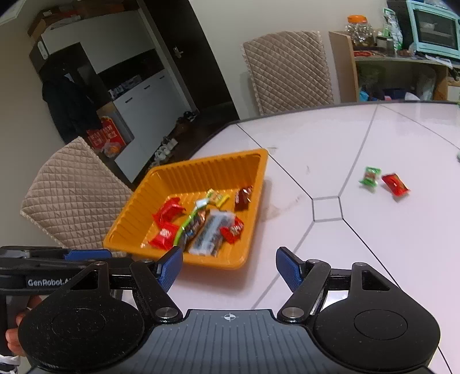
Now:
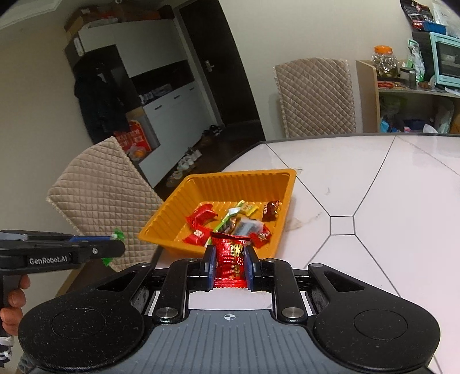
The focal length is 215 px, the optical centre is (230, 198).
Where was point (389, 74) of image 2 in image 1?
[365, 43]
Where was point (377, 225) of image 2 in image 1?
[367, 206]
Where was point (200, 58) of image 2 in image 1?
[168, 45]
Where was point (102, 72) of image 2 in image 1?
[69, 72]
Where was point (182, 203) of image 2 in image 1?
[148, 200]
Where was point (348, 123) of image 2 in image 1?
[324, 95]
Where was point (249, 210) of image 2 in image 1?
[219, 200]
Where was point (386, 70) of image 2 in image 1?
[361, 40]
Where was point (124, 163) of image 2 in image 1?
[94, 162]
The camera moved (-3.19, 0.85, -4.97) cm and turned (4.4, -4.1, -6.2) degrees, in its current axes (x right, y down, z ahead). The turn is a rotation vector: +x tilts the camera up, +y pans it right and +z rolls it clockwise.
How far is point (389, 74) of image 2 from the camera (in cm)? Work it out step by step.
Match in image 1: (365, 43)
Lens distortion: too large to triangulate
Estimated depth ≈ 77.3 cm
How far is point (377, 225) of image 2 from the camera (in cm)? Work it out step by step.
Match in image 1: (367, 206)
Lens distortion: too large to triangulate
Estimated depth ≈ 31.4 cm
